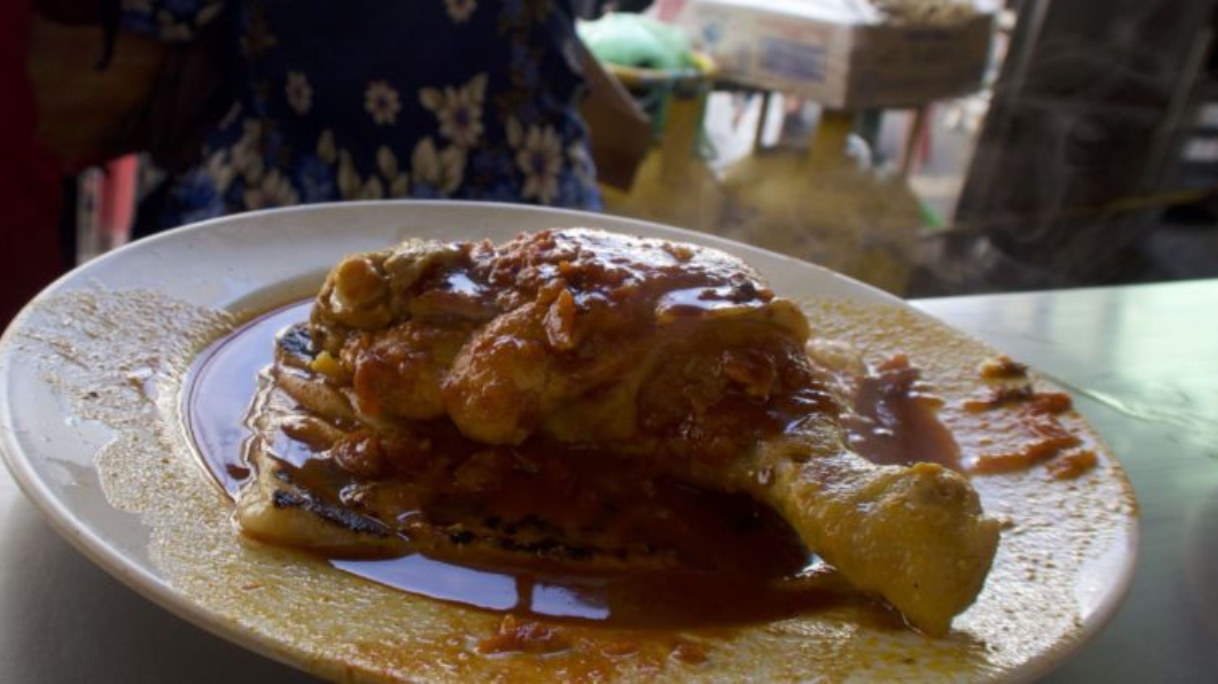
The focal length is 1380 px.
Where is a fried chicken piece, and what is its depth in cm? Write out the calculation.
Pixel: (629, 393)
Edge pixels: (319, 296), (996, 528)
Size in the image = sqrt((996 - 319)^2 + (528 - 296)^2) = 716 px
Real size ≈ 14.0 cm
Depth = focal length * real size / size in the image = 1380 * 14.0 / 716 = 27.0 cm
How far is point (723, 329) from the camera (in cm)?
27.4
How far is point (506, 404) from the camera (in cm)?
26.1
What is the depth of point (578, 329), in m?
0.27
